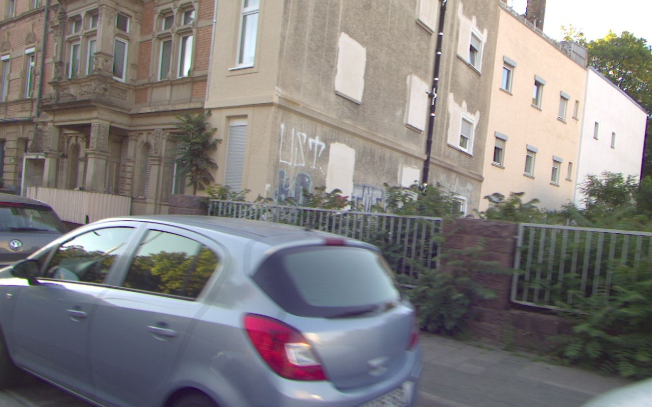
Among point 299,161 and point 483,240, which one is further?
point 299,161

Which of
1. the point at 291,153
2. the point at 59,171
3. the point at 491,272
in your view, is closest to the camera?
the point at 491,272

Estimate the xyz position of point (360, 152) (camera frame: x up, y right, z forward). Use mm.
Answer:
(1564, 1148, 16007)

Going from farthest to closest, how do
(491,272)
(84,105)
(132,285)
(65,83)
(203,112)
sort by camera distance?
(65,83) > (84,105) > (203,112) > (491,272) > (132,285)

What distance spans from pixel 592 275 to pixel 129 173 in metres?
15.4

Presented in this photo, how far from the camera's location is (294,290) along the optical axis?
2624mm

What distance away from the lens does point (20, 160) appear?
24.3 m

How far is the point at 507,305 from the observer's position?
21.1ft

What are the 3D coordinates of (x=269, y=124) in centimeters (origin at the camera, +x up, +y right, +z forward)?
(195, -143, 1325)

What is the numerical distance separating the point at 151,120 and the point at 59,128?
165 inches

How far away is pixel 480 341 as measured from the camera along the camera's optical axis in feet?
21.2

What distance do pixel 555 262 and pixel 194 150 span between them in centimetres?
1046

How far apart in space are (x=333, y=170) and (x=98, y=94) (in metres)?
8.11

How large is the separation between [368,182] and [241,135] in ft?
14.8

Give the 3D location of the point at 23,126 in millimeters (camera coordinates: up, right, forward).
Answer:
(3149, -13110, 23764)

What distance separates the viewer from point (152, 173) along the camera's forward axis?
54.8 ft

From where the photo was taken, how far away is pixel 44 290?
3639mm

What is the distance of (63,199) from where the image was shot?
1749 cm

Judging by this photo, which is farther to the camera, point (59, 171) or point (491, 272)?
point (59, 171)

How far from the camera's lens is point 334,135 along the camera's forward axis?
15050mm

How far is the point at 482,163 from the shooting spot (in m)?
23.2

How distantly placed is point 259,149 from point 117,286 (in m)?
10.3

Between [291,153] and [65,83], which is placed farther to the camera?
[65,83]
